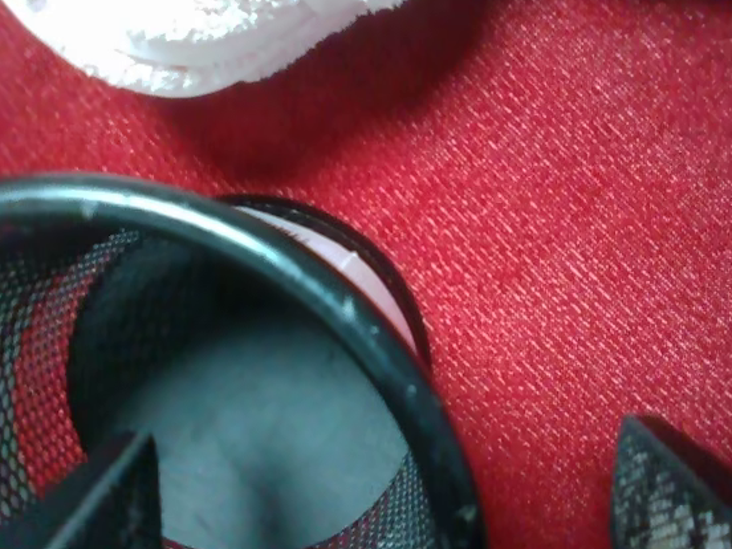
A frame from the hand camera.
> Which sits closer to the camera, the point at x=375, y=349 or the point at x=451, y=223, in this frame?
the point at x=375, y=349
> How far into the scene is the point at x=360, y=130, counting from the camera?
0.171 m or so.
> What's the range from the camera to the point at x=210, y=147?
Roughly 0.173 m from the viewpoint.
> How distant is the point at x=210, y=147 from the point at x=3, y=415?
roughly 0.068 m
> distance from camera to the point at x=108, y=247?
Approximately 0.158 m.
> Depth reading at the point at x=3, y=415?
I'd say 0.148 m.
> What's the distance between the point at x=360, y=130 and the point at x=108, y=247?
Roughly 0.057 m.
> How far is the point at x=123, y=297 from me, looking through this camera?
The point at x=123, y=297 sits about 0.168 m away.
